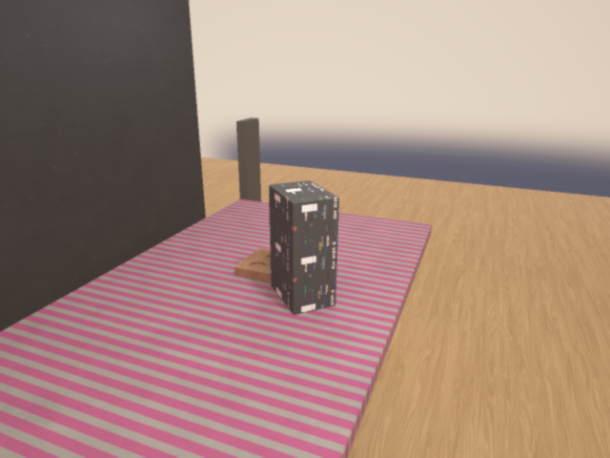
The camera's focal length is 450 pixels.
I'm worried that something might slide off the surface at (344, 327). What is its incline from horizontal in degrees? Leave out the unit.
0
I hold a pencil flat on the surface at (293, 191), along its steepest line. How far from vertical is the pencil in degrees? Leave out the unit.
90
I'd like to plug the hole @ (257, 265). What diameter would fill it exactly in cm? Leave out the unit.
3
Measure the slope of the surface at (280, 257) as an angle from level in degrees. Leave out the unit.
90
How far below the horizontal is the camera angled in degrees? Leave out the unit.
21
